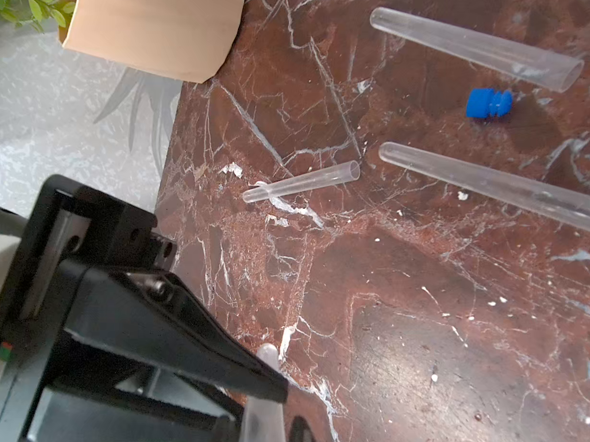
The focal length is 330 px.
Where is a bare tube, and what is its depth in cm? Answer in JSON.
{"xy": [546, 68], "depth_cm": 18.2}
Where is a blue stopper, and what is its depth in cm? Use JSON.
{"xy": [488, 103], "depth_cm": 19.3}
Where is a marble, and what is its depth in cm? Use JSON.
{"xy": [507, 367], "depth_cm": 18.8}
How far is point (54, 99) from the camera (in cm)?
51.6
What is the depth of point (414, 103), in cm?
24.0
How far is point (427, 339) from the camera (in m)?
0.223
